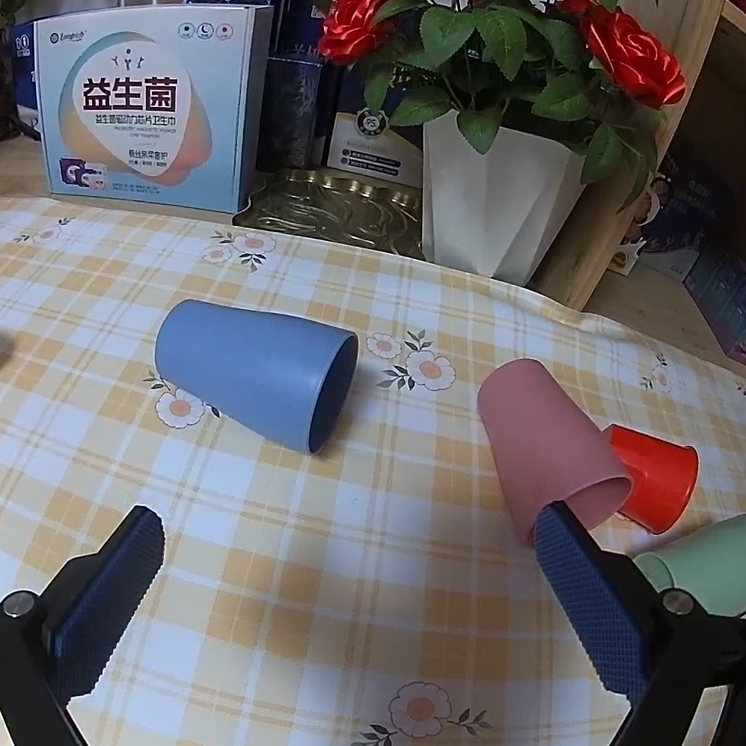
Looking from the camera, where would a wedge on the blue cup near (276,372) stop it from drifting sideways into the green cup near (708,571), left or right?
A) left
B) right
B
For a person facing the camera, which one is on their right, the blue cup near (276,372) or the pink cup near (551,453)?
A) the pink cup
B) the blue cup
B
If the pink cup near (551,453) were slid sideways to the nearer side edge of the photo, which edge would it reach, left or right?
A) left
B) right
B
